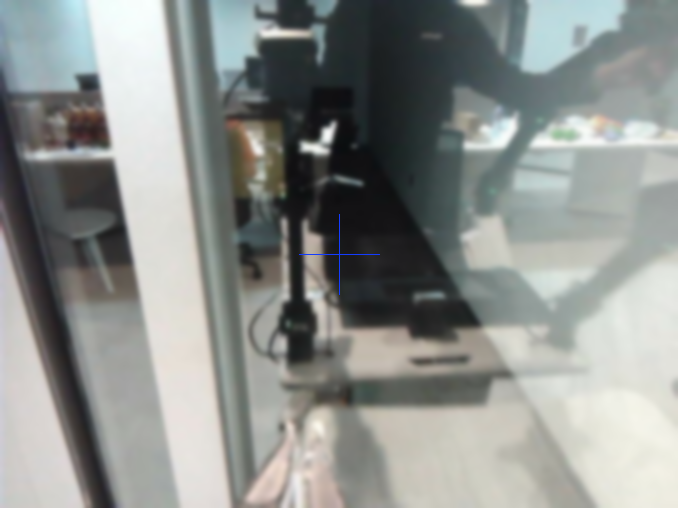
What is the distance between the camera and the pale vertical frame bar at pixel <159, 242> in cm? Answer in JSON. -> {"estimate_cm": 27.4}
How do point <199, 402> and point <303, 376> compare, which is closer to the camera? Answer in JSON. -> {"estimate": "point <199, 402>"}
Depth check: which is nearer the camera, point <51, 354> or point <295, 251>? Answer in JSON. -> {"estimate": "point <51, 354>"}
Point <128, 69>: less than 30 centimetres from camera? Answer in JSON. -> {"estimate": true}
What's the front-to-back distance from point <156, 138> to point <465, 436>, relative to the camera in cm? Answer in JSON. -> {"estimate_cm": 66.6}
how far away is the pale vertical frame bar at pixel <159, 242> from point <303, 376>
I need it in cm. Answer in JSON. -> {"estimate_cm": 82.4}
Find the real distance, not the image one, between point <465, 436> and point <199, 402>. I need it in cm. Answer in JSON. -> {"estimate_cm": 71.8}
